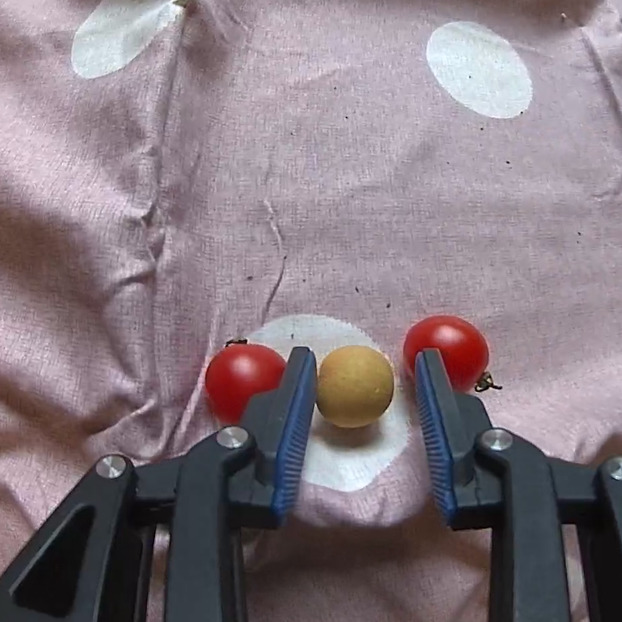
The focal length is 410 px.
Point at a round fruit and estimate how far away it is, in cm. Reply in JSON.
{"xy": [355, 386], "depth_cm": 11.4}
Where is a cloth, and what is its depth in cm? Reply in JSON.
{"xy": [345, 101], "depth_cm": 17.5}
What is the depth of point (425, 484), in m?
0.106
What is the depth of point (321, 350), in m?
0.142
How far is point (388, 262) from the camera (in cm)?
15.9
